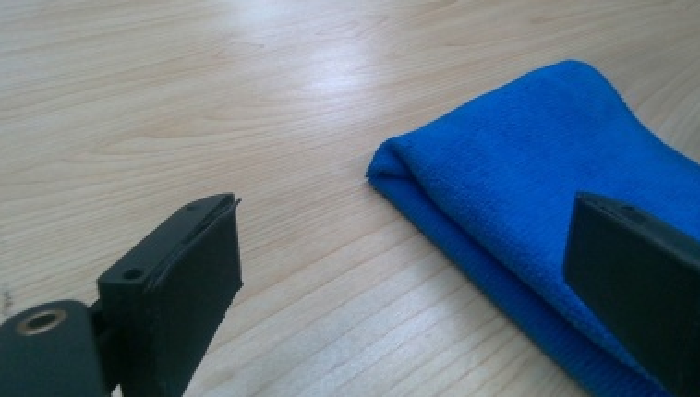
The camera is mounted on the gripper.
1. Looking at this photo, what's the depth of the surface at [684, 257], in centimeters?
6.5cm.
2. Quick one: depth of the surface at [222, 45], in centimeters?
25.1cm.
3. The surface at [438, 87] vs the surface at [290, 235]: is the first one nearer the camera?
No.
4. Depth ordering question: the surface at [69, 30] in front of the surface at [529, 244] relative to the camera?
No.
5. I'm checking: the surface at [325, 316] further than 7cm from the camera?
Yes.
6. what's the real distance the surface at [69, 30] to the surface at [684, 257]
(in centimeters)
31.2cm.
